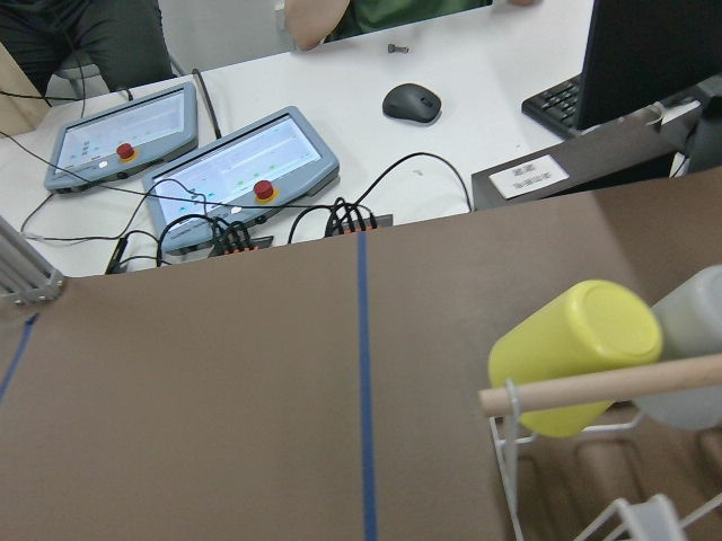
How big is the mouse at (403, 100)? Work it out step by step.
Physical span ≈ 9.7 cm
Edge pixels: (384, 97), (440, 107)
Apparent span = √((440 − 384)² + (107 − 97)²) = 57 px
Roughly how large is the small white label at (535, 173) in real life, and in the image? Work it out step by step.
Physical span ≈ 8.1 cm
Edge pixels: (496, 187), (559, 166)
Apparent span = √((559 − 496)² + (187 − 166)²) = 66 px
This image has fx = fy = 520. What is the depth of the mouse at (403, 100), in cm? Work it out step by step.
Distance from the camera = focal length × physical span ÷ apparent span = 520 × 9.7 ÷ 57 = 88.5 cm
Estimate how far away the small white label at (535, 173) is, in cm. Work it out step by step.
Distance from the camera = focal length × physical span ÷ apparent span = 520 × 8.1 ÷ 66 = 63.8 cm
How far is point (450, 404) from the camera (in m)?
0.435
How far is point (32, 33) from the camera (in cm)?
139.2
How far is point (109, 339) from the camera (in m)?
0.568
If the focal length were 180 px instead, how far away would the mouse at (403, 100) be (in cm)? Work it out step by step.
Distance from the camera = focal length × physical span ÷ apparent span = 180 × 9.7 ÷ 57 = 30.6 cm
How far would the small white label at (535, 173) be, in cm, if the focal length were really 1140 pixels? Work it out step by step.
Distance from the camera = focal length × physical span ÷ apparent span = 1140 × 8.1 ÷ 66 = 139.9 cm
